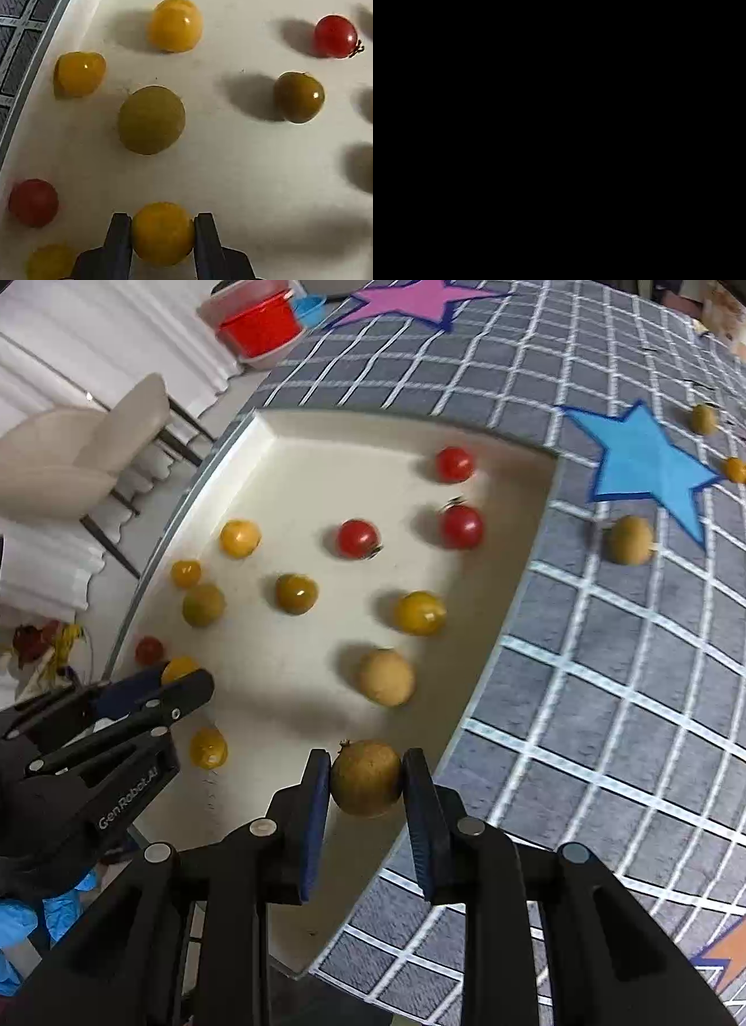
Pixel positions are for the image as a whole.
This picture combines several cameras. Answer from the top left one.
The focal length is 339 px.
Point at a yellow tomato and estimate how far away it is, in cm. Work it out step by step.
Pixel: (163, 232)
Opposite edges: (163, 201), (163, 266)
Span in pixels = 266 - 201 = 65 px
Actual span ≈ 2.3 cm
Depth = focal length × actual span / span in pixels = 339 × 2.3 / 65 = 12.0 cm
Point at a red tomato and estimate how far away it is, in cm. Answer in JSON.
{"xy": [32, 202], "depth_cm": 12.4}
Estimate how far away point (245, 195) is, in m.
0.139
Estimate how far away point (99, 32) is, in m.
0.157
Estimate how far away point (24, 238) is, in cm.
13.2
